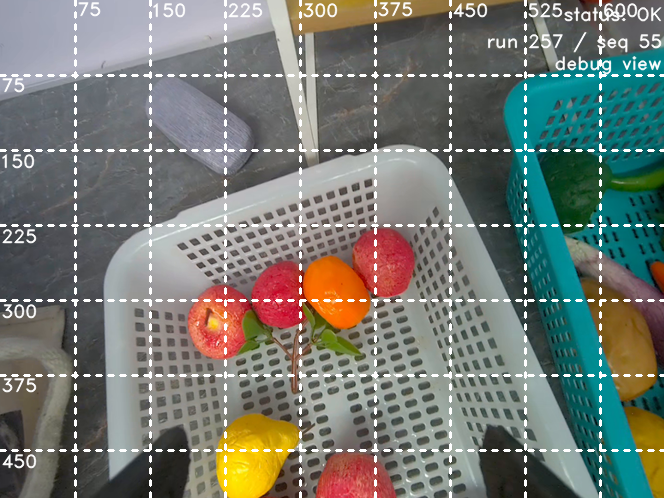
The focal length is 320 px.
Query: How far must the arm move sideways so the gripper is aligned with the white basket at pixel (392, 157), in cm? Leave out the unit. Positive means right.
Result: +4.7
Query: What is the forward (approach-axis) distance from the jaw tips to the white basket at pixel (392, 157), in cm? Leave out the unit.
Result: 18.6
